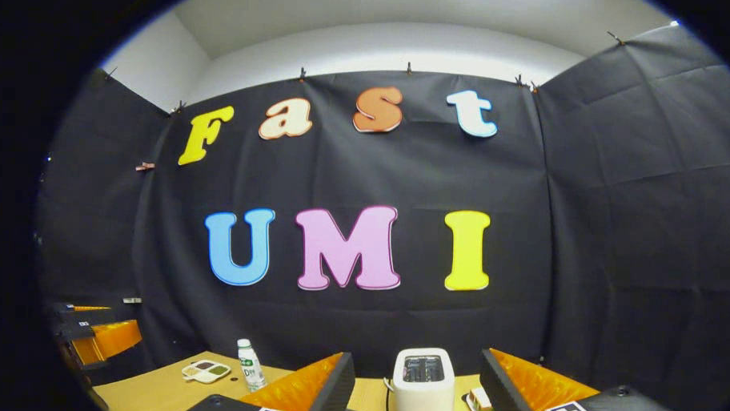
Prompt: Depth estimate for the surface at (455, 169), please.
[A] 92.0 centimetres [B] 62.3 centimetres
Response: [A]

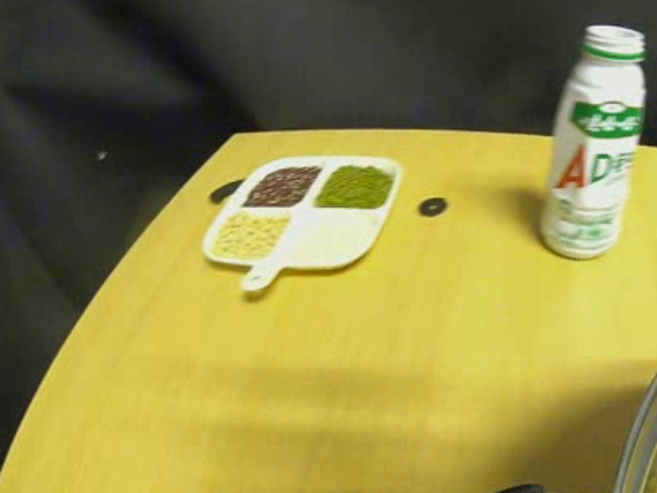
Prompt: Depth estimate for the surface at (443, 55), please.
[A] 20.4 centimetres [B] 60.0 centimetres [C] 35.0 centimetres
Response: [B]

